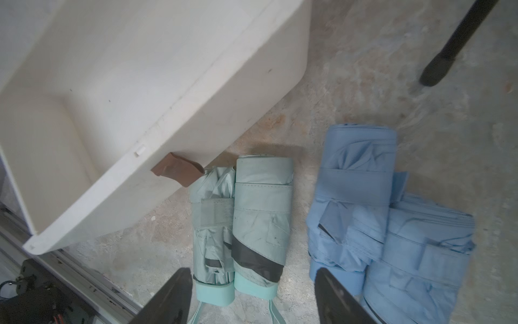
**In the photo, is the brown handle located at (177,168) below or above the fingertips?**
above

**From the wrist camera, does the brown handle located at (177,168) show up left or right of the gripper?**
left

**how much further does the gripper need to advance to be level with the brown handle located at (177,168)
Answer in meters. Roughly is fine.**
0.06

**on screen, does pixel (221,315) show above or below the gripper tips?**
below

